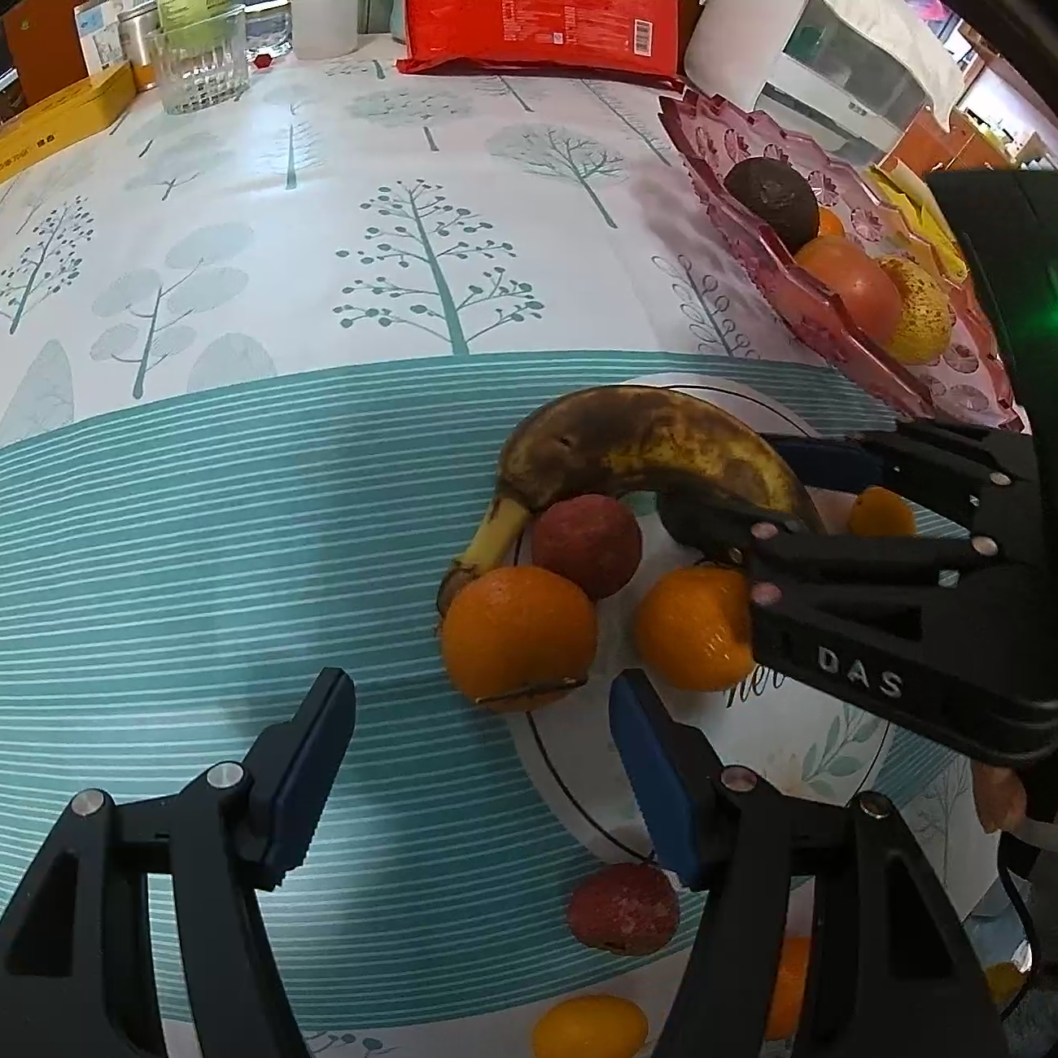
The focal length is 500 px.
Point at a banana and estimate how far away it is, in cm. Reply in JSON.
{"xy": [641, 439], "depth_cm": 14.5}
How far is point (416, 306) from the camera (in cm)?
18.2
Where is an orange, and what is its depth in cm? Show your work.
Location: (520, 631)
Opposite edges: (440, 628), (597, 642)
Size in the image = √((597 - 440)² + (642 - 628)²) = 158 px
Actual size ≈ 3.9 cm
Distance = focal length × actual size / size in the image = 500 × 3.9 / 158 = 12.3 cm
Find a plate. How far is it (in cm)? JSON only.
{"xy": [804, 732], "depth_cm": 15.4}
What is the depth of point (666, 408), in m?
0.147
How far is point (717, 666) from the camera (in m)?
0.126
